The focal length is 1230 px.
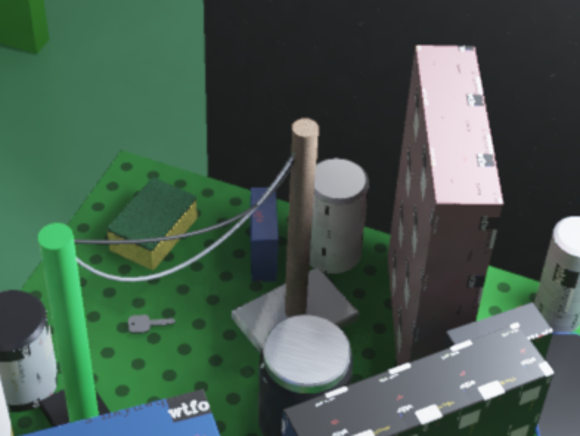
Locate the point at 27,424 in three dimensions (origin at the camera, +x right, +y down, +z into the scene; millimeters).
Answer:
(-262, 206, 1227)

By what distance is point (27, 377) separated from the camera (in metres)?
1.195

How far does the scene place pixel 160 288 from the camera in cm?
134.9

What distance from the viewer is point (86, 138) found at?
2.764 metres

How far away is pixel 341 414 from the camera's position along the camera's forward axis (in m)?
0.903

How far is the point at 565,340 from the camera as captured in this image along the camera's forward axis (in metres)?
1.309

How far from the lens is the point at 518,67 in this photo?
1.513 metres

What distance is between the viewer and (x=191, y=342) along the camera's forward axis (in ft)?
4.271

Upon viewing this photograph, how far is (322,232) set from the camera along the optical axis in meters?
1.319

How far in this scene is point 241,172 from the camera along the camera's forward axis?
6.063 ft

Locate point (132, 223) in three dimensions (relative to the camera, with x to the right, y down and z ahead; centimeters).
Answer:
(-17.5, 0.7, 136.0)
